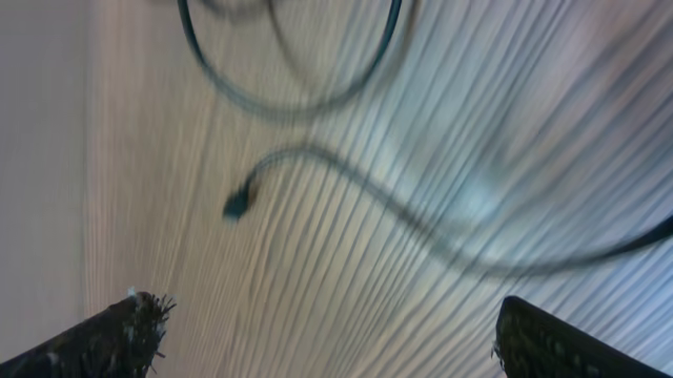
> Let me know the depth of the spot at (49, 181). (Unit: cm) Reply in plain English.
In this image, the depth of the spot at (49, 181) is roughly 38.3 centimetres.
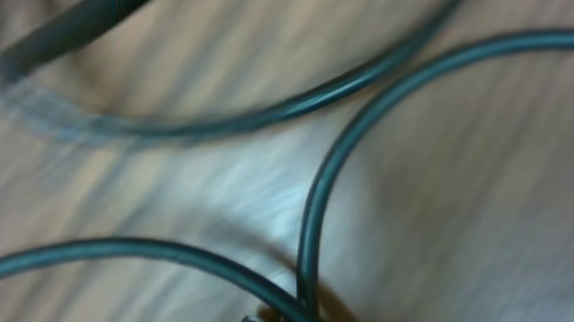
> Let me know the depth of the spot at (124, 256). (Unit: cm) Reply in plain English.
In this image, the depth of the spot at (124, 256) is roughly 10.0 centimetres.
